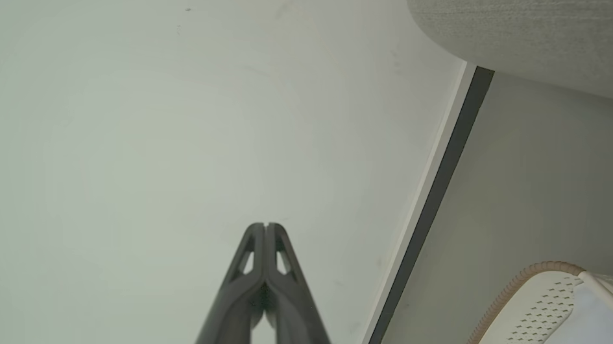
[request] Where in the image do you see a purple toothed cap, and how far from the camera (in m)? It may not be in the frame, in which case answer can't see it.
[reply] can't see it
